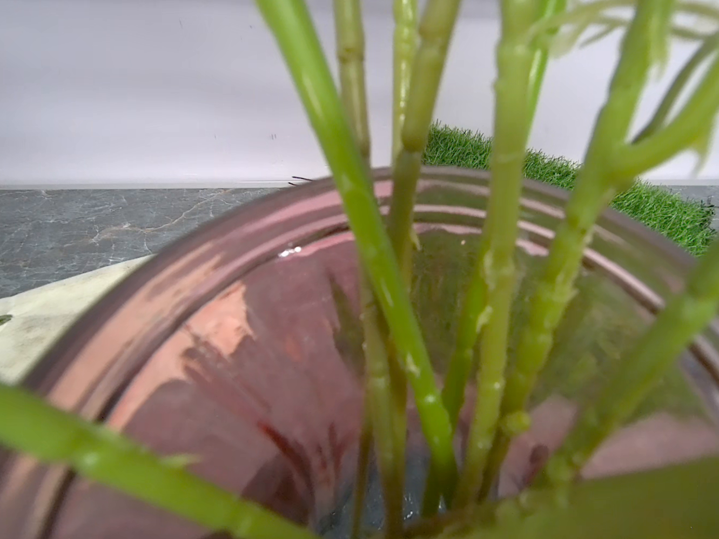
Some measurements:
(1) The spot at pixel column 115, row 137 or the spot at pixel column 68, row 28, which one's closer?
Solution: spot at pixel column 68, row 28
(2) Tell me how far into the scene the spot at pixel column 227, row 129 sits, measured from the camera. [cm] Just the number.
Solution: 43.3
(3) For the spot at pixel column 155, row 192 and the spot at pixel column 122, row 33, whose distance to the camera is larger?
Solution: spot at pixel column 155, row 192
